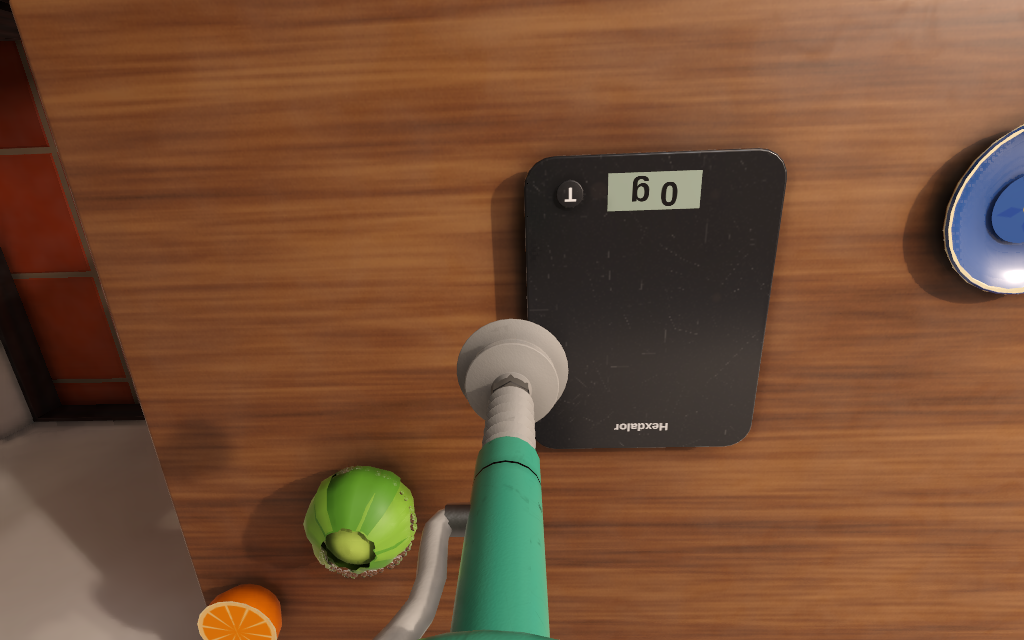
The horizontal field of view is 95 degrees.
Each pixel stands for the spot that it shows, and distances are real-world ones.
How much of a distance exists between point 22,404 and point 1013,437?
71.63 inches

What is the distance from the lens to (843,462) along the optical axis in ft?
1.275

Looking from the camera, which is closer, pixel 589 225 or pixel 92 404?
pixel 589 225

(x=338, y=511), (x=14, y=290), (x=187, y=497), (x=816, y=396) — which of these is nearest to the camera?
(x=338, y=511)

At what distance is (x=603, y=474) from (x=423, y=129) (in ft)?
1.001

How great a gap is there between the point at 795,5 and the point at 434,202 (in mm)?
256

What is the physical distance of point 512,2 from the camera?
29.1 centimetres

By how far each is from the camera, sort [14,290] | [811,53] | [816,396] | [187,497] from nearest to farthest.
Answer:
[811,53]
[816,396]
[187,497]
[14,290]

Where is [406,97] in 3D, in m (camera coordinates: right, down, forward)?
(-0.070, -0.147, 0.310)

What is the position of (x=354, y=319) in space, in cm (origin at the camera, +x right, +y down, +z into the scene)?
(-12.1, 0.0, 36.1)

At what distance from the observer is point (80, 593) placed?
70.3cm

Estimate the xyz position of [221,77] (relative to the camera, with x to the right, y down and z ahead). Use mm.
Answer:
(-191, -160, 310)

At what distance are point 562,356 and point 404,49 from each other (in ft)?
0.779

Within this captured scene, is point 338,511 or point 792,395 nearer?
point 338,511

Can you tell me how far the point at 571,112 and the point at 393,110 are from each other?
4.65 inches

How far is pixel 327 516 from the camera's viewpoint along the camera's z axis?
34.5 cm

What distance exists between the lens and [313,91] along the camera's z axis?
0.311 meters

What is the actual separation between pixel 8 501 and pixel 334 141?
3.746 ft

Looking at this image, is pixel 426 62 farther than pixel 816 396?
No

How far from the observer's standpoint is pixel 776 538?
0.415 metres

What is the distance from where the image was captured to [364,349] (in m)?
0.369

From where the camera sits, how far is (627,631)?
456 mm

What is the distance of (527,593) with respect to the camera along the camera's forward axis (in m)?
0.084
